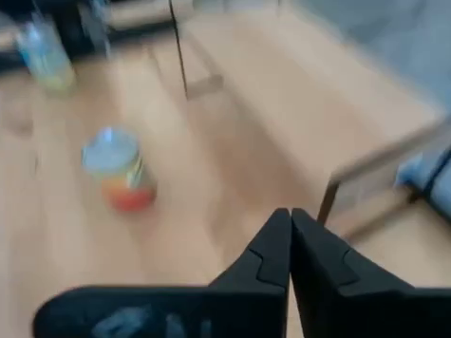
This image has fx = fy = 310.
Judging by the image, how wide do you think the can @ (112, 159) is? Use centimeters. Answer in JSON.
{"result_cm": 5.9}
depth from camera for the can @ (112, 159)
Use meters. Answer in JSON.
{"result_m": 0.365}
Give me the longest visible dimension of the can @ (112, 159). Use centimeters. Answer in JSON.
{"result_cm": 11.5}
